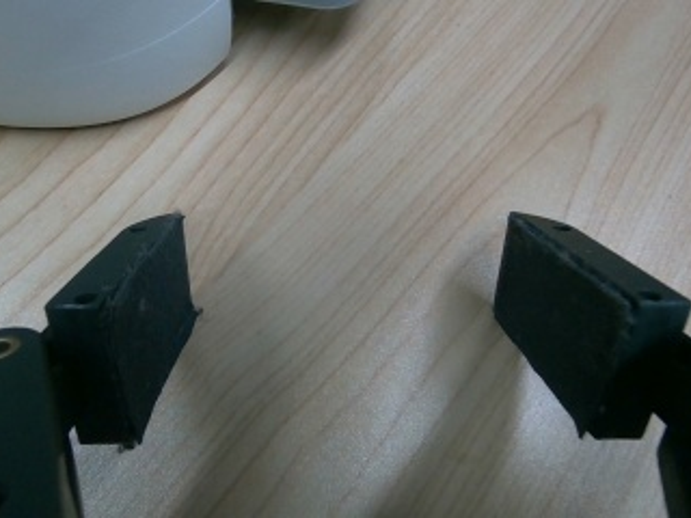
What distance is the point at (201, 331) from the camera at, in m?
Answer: Approximately 0.101 m
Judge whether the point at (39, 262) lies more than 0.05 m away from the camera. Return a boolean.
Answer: True
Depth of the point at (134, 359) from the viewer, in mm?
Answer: Approximately 69 mm
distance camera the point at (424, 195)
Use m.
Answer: Approximately 0.120 m
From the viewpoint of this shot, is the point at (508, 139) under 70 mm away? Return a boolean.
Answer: False
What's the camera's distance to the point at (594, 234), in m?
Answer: Approximately 0.119 m
